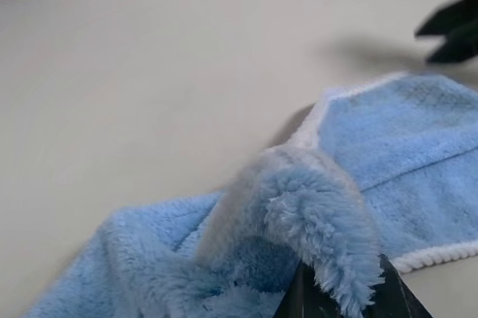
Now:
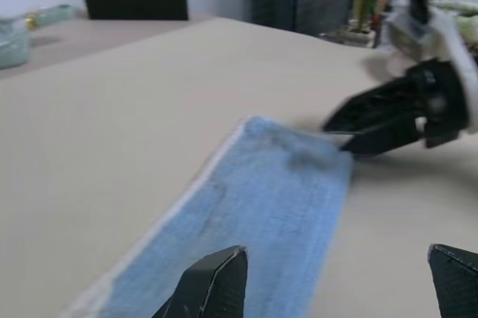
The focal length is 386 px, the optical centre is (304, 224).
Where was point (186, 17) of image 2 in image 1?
out of view
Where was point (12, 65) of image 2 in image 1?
out of view
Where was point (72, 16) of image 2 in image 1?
out of view
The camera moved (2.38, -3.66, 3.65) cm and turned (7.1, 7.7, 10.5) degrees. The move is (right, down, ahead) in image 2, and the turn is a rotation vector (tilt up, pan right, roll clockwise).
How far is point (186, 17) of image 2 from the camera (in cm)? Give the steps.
In image 1: out of view, so can't triangulate
Estimated depth: about 71.7 cm
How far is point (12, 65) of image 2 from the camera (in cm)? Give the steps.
In image 1: out of view, so can't triangulate
Estimated depth: about 44.6 cm
